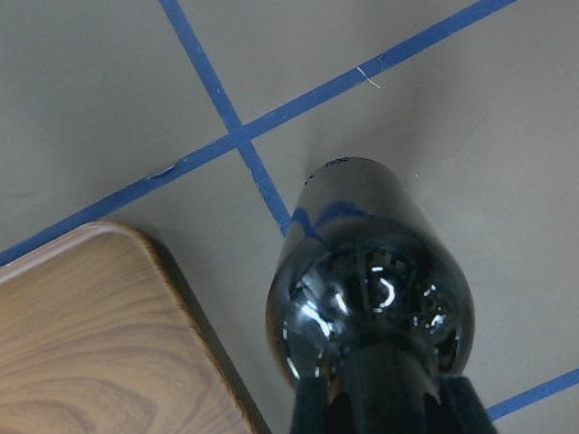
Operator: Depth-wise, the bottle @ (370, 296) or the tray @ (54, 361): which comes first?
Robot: the bottle
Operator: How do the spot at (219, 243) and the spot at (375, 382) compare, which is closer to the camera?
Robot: the spot at (375, 382)
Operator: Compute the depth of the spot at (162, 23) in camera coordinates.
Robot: roughly 36.9 cm
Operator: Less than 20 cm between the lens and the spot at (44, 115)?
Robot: nope
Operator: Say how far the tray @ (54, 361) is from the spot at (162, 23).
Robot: roughly 23.8 cm
